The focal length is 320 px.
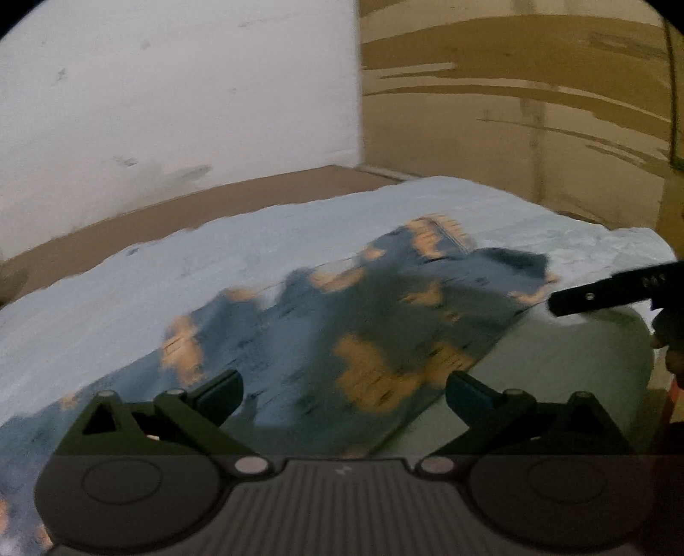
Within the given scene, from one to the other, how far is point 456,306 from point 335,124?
1359 millimetres

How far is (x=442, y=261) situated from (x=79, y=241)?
1178 mm

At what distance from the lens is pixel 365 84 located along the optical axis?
1.25 metres

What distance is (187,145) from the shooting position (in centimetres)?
109.5

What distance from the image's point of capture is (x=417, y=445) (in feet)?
0.57

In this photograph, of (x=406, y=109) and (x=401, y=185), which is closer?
(x=401, y=185)

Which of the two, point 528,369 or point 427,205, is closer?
point 528,369

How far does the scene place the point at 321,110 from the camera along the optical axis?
129.4cm

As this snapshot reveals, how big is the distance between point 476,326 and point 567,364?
0.301 ft

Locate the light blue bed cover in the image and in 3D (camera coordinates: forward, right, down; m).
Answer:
(170, 273), at (0.413, -0.257, -0.034)

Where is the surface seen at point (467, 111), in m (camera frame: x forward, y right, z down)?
(0.858, 0.393, -0.606)

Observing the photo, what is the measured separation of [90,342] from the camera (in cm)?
28.5

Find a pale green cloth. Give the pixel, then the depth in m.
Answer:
(555, 364), 0.218 m

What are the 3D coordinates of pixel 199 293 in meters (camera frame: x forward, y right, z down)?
(0.363, -0.181, -0.005)

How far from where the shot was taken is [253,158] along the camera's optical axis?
1.26 metres

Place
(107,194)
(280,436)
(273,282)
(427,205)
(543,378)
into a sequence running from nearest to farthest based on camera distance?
(280,436), (543,378), (273,282), (427,205), (107,194)

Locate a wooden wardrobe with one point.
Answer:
(534, 107)

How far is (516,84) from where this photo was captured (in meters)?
0.66

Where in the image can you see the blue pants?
[342, 325]

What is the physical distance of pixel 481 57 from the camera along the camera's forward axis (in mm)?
711

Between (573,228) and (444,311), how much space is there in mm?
415

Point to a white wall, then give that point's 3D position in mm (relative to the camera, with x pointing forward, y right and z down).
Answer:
(170,107), at (977, -719, -775)
